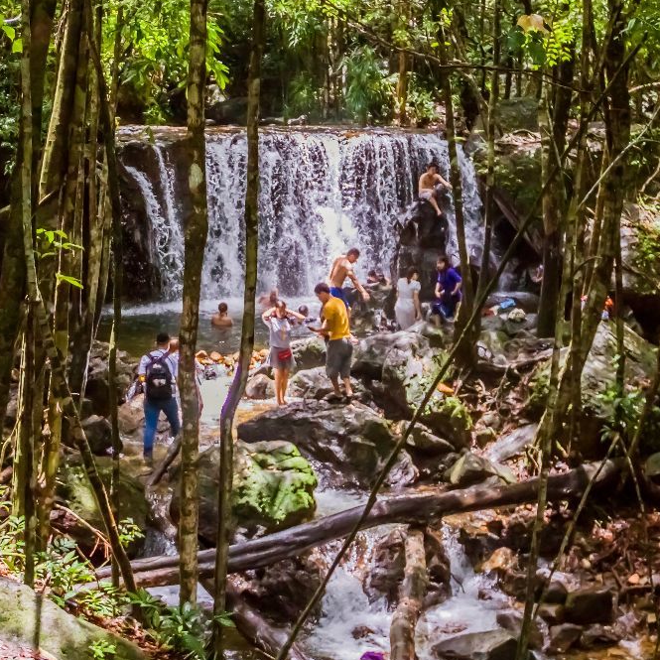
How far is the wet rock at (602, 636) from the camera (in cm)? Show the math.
Edges: (578, 642), (621, 637)
Physical size ≈ 36.7 cm
Apparent size = √((621 - 578)² + (642 - 637)²) = 43 px
Focal length ≈ 870 px
Distance from the camera = focal length · physical size / apparent size = 870 · 36.7 / 43 = 742.5 cm
